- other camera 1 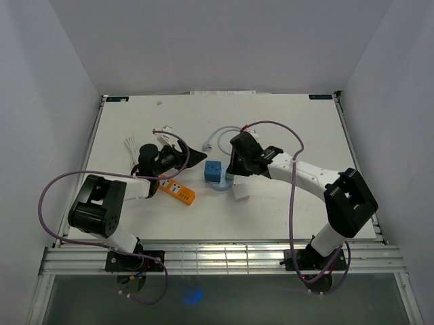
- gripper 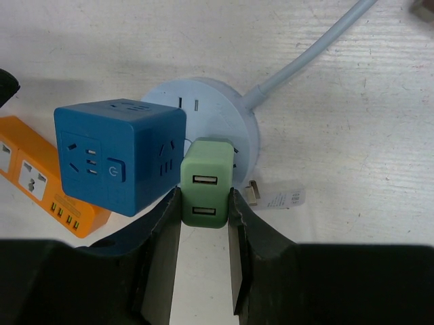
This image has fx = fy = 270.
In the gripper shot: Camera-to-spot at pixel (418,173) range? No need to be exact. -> Roughly 0.18m.
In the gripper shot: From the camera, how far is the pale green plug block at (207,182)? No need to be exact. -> Roughly 0.13m.
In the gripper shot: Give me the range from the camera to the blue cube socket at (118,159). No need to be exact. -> Roughly 0.15m.
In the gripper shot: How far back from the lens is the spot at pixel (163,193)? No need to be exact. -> Roughly 0.18m.
